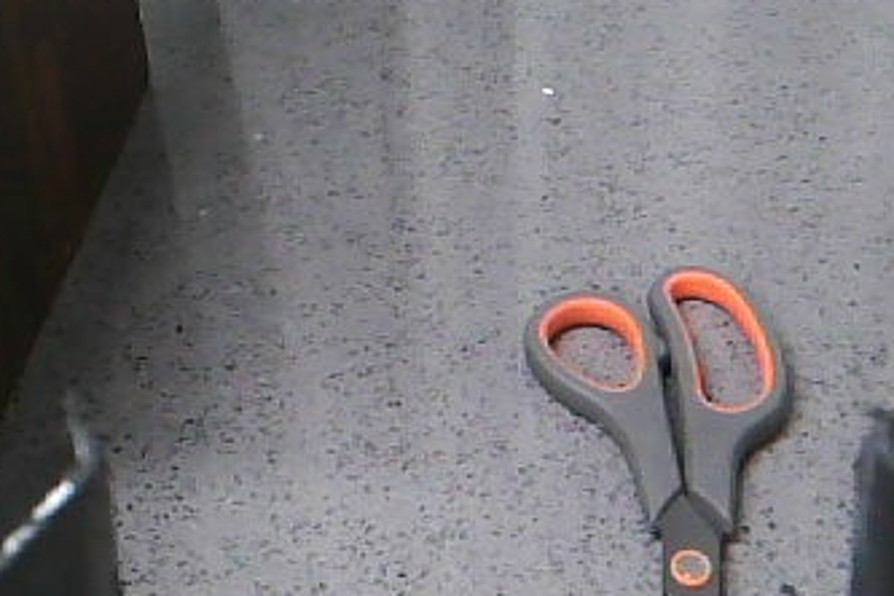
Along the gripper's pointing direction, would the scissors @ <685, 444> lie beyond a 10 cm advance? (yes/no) yes
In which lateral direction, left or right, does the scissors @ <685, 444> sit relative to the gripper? My answer: right.
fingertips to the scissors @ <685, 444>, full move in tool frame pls Move 5.9 cm to the right, 13.1 cm down and 21.8 cm forward.
